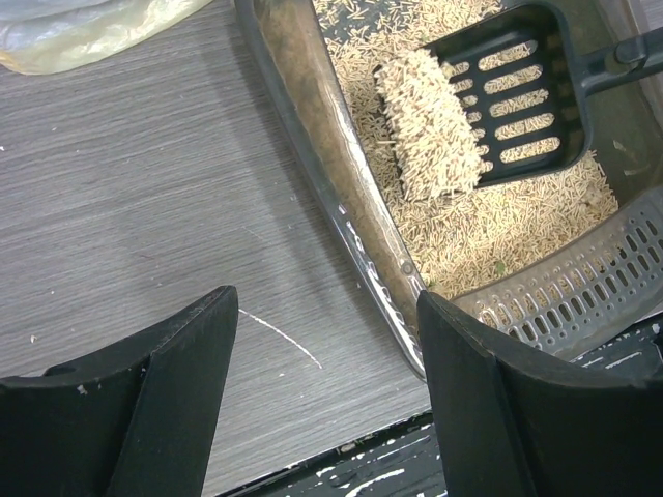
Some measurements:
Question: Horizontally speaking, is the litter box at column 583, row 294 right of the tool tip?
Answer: yes

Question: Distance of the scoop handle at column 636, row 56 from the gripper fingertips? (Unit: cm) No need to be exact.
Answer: 21cm

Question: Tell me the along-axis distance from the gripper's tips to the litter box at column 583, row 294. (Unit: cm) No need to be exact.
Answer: 7cm

